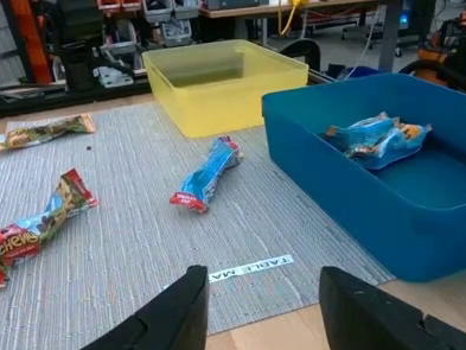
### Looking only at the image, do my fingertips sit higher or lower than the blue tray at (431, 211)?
The fingertips are lower in the image.

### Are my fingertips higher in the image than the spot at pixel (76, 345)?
Yes.

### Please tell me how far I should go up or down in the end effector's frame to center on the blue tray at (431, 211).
Shift 0.8in down.

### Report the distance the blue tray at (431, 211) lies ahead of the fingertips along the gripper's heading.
Still 4.6in.

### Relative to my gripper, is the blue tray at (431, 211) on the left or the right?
Right, as far as I can tell.

